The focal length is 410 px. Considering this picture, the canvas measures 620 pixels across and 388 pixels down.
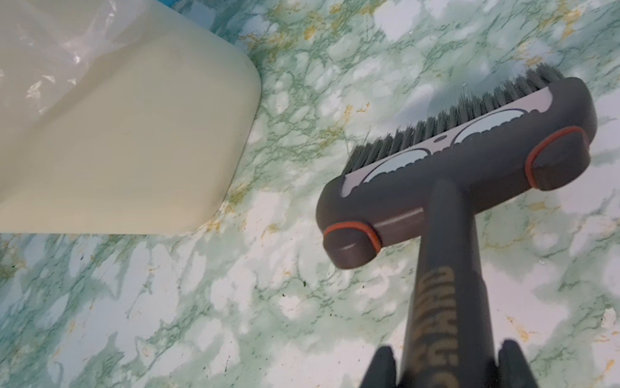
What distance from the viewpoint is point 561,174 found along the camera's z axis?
0.145 meters

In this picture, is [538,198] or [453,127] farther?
[538,198]

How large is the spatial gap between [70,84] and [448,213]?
26.9 cm

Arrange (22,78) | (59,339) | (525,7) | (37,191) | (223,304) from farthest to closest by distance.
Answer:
(59,339) → (223,304) → (37,191) → (22,78) → (525,7)

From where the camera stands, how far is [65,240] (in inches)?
25.45

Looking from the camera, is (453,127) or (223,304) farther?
(223,304)

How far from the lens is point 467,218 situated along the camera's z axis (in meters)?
0.134

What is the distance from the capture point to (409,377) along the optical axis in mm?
85

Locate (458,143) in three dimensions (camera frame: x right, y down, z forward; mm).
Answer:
(63, -19, 167)

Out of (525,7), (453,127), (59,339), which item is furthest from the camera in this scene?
(59,339)

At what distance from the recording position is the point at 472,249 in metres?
0.118

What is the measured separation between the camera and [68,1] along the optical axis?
0.294m

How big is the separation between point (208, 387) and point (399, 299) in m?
0.202

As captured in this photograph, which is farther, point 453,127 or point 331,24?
point 331,24

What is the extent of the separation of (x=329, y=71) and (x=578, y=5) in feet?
0.719

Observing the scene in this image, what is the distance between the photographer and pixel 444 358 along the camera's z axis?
0.273ft

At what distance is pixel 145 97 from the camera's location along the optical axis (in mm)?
360

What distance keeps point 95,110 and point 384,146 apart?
0.228 metres

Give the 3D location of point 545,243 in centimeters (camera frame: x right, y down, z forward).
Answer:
(14.2, 3.1, 23.0)

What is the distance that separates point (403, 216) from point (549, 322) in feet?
0.426

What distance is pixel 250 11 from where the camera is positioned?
47.8 centimetres

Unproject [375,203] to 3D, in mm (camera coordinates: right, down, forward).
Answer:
(29, 4, 177)

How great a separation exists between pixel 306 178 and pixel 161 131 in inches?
4.71
